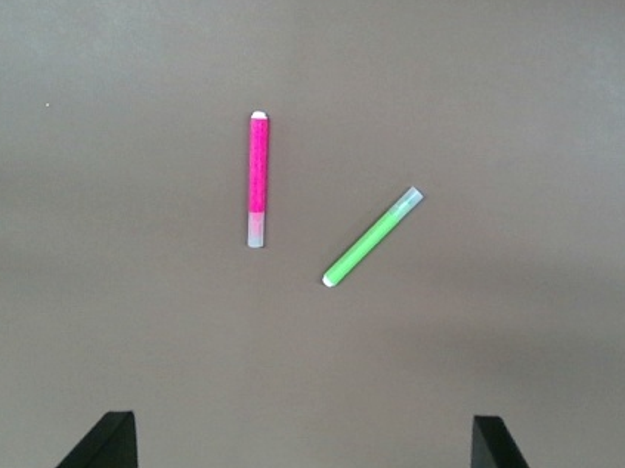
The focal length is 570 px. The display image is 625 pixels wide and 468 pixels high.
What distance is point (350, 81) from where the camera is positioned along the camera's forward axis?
547 millimetres

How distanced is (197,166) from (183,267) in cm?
10.5

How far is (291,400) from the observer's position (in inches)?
24.34

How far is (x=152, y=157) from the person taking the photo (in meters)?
0.57

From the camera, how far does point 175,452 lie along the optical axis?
0.64 m

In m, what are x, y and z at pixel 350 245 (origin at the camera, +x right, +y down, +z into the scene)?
(0.039, 0.012, 0.580)

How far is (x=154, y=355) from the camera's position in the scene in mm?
613

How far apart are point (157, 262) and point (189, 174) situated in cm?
9.6

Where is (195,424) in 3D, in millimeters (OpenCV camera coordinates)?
(-125, 206, 629)

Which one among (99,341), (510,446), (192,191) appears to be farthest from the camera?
(99,341)

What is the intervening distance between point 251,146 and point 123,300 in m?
0.21

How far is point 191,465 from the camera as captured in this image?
2.097 ft

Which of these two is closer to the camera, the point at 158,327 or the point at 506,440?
the point at 506,440

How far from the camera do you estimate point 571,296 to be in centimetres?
58.2

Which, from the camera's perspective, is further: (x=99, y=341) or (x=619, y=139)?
(x=99, y=341)

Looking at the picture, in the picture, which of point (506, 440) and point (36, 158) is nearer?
point (506, 440)

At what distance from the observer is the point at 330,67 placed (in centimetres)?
54.4

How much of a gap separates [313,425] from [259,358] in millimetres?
97

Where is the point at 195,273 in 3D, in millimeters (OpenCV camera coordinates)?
(-118, 40, 593)

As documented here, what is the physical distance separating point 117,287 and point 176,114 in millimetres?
188

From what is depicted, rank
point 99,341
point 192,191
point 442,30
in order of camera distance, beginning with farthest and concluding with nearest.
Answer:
point 99,341, point 192,191, point 442,30

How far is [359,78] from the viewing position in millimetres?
546

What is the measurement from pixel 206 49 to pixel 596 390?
0.54 m
